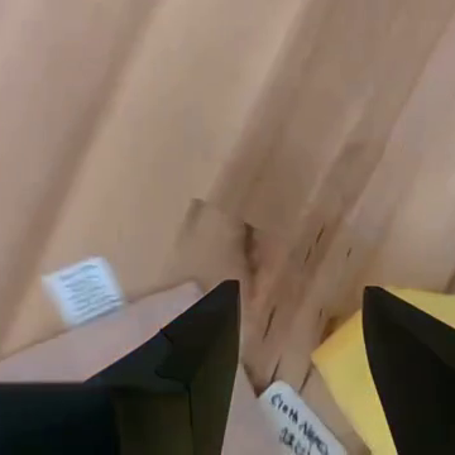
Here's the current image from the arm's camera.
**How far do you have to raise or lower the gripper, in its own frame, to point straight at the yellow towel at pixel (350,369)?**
Target offset 5.3 centimeters down.

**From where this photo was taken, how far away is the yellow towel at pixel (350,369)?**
Looks like 16.2 centimeters.

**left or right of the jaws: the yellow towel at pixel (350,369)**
Pretty sure it's right.

